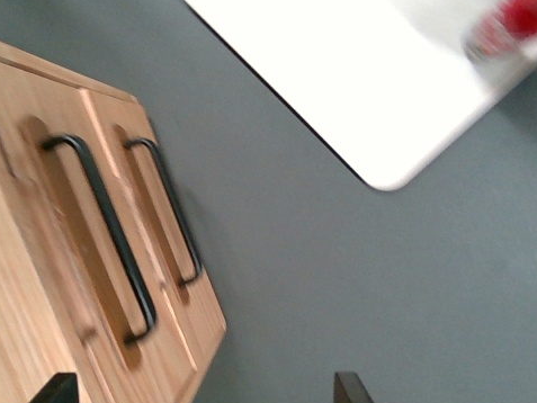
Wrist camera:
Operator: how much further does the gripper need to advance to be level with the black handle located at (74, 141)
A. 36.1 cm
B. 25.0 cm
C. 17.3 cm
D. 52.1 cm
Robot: C. 17.3 cm
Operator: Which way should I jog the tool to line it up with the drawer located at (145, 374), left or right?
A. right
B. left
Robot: B. left
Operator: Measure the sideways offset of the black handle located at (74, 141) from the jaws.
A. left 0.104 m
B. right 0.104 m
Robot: A. left 0.104 m
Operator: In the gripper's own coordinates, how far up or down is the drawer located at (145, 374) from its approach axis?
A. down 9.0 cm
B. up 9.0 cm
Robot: A. down 9.0 cm
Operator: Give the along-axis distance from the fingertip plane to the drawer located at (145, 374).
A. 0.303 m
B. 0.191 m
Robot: B. 0.191 m
